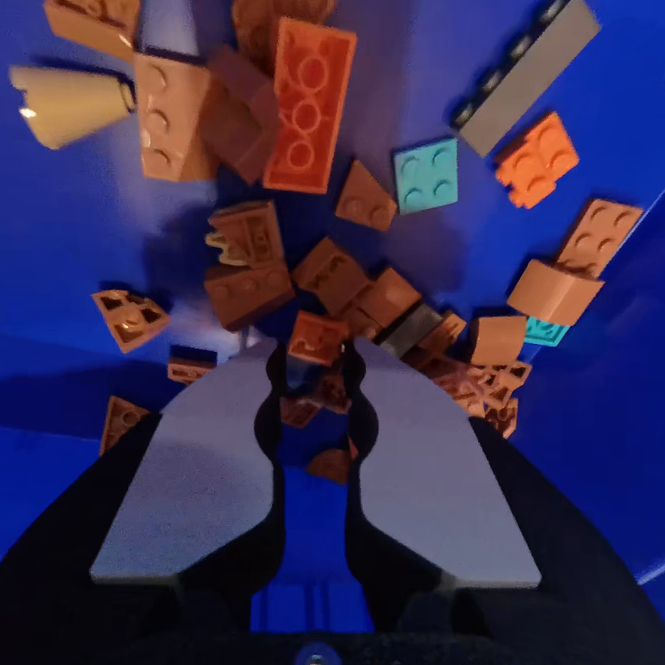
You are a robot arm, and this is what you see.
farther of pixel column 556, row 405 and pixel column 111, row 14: pixel column 556, row 405
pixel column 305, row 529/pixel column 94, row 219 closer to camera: pixel column 94, row 219
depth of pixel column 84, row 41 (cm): 9.2
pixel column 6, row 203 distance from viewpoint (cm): 11.3
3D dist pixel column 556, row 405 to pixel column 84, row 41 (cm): 16.4
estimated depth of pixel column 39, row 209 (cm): 11.5
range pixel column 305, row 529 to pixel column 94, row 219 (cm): 13.3
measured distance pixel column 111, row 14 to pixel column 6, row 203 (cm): 5.5
